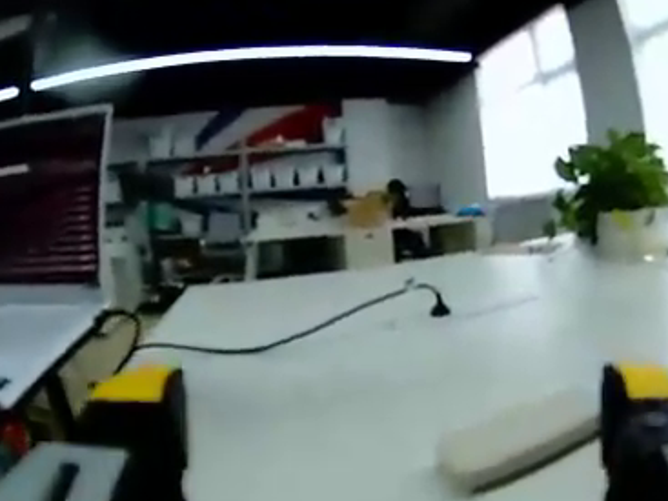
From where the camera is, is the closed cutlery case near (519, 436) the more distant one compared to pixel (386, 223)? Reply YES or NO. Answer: NO
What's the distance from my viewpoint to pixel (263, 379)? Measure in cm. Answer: around 46 cm
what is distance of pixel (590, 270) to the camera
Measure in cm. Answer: around 75 cm
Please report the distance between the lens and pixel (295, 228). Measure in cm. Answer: around 316 cm
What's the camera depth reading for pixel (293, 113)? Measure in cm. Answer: around 514 cm
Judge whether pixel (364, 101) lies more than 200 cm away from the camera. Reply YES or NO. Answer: YES
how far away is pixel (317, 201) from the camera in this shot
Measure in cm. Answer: around 512 cm
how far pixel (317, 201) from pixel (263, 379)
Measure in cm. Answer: around 474 cm
